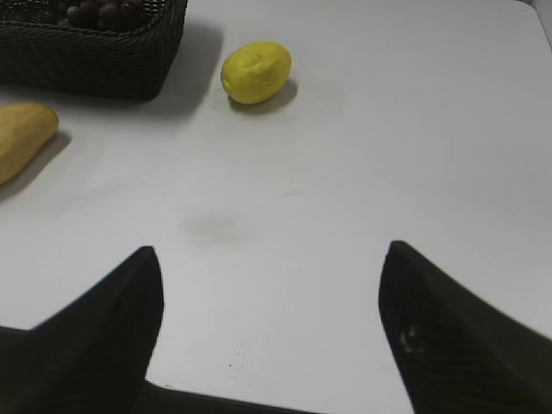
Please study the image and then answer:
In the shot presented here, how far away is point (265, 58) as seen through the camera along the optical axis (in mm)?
443

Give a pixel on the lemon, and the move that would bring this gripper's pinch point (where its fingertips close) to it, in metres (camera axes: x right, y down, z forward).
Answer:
(254, 72), offset (-0.023, -0.148, 0.316)

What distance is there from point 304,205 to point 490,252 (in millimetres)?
166

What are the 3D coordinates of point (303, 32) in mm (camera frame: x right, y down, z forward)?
(33, -210, 561)

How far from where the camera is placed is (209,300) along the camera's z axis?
1.110 feet

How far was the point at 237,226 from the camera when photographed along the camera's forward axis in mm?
380

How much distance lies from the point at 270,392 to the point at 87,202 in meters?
0.234

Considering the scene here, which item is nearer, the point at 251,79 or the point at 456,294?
the point at 456,294

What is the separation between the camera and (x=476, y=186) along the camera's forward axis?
16.17 inches

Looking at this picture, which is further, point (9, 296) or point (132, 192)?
point (132, 192)

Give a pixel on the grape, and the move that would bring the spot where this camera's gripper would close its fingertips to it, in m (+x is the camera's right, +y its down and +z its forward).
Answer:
(103, 15), offset (-0.198, -0.227, 0.366)

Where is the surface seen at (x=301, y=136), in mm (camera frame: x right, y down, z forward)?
(25, -58, 447)

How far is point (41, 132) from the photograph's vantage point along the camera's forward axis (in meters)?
0.403

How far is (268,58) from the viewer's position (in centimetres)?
44.4

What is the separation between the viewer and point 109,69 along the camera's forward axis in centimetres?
42.0

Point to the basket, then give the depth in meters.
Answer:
[95,53], 0.399 meters

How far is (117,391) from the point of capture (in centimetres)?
9.0

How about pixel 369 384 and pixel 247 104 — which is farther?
pixel 247 104

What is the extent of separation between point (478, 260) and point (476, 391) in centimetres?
32.5

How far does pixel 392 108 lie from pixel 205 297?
0.954ft
